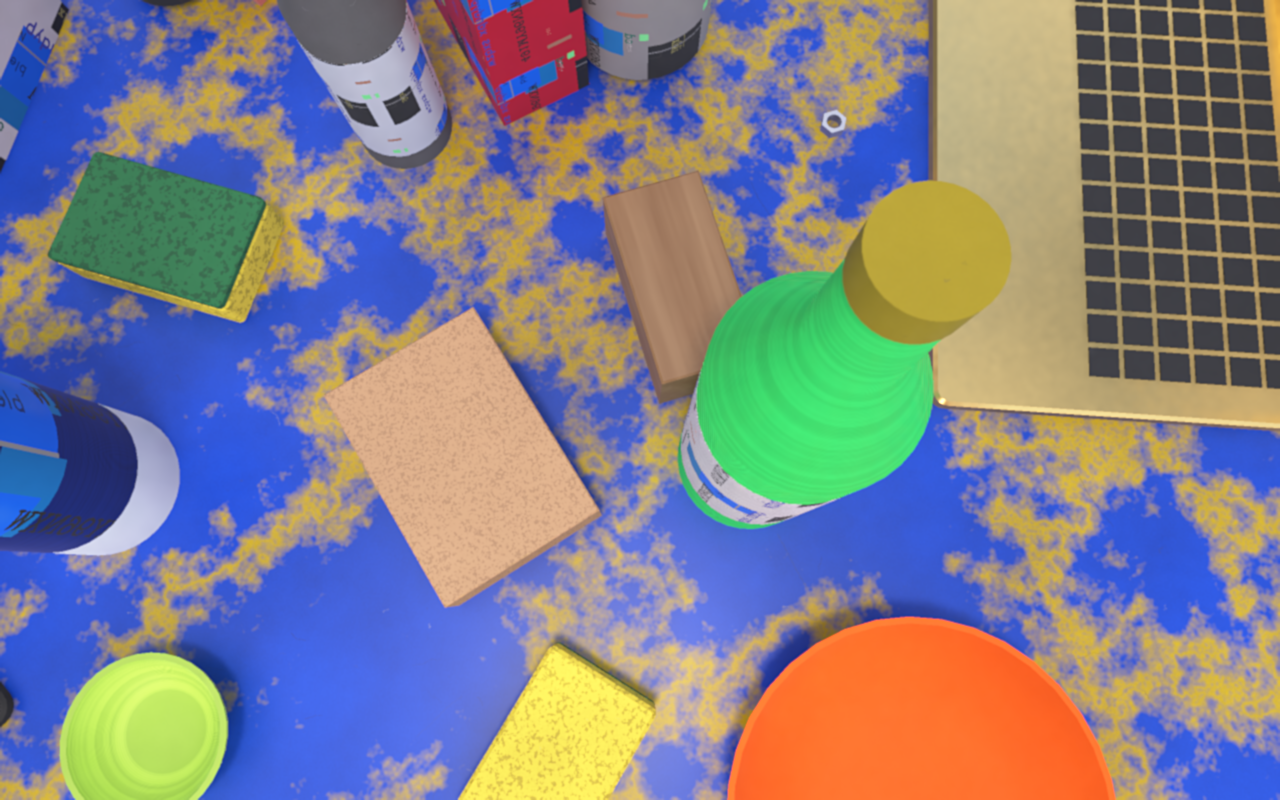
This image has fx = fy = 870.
distance from camera to the laptop near x=1116, y=205 - 0.487 m
sensor-to-nut near x=836, y=118 distance - 0.506 m
the sponge near x=167, y=236 observed depth - 0.460 m
the bottle near x=838, y=360 vs the spot at pixel x=155, y=436 closest - the bottle near x=838, y=360
farther object (the spot at pixel x=965, y=64 | the spot at pixel x=107, y=675) - the spot at pixel x=965, y=64
camera range to the spot at pixel x=617, y=266 - 0.479 m
the spot at pixel x=475, y=749 depth from viewpoint - 0.438 m
